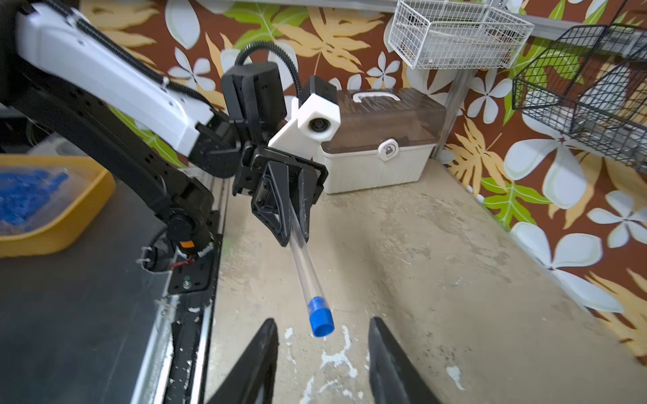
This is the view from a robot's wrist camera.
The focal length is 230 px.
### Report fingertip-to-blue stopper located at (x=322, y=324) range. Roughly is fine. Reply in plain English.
The blue stopper located at (x=322, y=324) is 49mm away.

